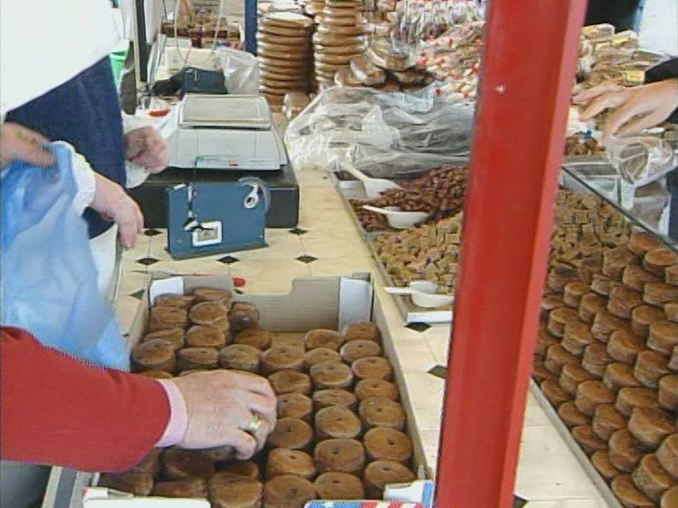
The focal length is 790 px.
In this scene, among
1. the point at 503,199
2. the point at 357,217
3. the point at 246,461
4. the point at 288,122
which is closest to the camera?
the point at 503,199

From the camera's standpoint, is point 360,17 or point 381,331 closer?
point 381,331

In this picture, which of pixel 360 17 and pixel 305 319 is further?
pixel 360 17

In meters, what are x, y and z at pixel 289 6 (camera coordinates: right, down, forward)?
(-0.37, -1.85, 5.92)

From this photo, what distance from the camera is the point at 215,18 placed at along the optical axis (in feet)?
20.6

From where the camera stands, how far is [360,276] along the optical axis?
5.63 ft

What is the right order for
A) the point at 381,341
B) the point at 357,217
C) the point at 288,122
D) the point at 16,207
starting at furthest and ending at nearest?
the point at 288,122 > the point at 357,217 > the point at 381,341 > the point at 16,207

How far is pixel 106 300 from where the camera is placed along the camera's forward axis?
3.94 feet

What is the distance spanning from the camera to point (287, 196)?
2662 mm

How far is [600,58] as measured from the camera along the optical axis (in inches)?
125

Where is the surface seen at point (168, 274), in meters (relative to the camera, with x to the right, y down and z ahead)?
(-0.37, 0.04, 1.73)

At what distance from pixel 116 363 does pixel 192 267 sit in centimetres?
137

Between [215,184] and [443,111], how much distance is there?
160 centimetres

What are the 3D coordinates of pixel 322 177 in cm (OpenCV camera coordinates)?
(-7, -33, 337)

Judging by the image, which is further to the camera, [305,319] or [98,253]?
[305,319]

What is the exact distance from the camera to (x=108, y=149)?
1364mm

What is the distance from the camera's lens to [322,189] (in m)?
3.21

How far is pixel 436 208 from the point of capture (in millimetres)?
2799

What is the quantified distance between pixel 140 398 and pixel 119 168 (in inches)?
29.2

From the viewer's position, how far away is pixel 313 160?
3.45 m

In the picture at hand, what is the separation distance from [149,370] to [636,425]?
2.81ft

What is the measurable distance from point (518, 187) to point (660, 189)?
1.10 m

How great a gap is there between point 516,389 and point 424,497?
0.40 m
